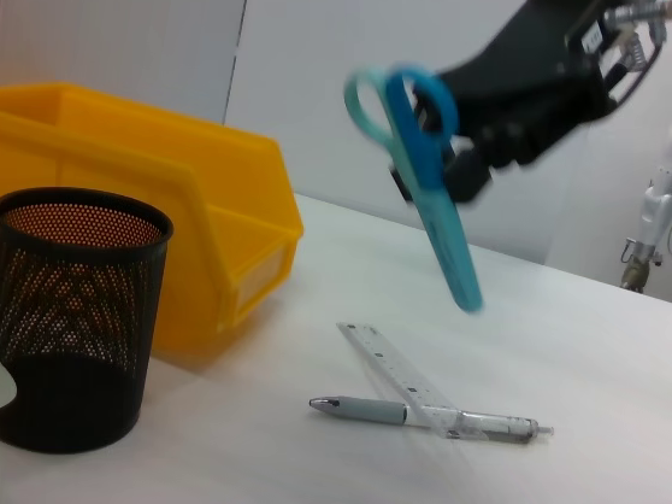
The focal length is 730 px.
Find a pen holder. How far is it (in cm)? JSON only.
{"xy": [78, 256], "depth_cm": 31.1}
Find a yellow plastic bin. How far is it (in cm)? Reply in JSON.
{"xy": [216, 177], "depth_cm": 54.2}
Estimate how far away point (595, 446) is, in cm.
45.1
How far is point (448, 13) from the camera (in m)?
0.786
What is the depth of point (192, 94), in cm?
79.1
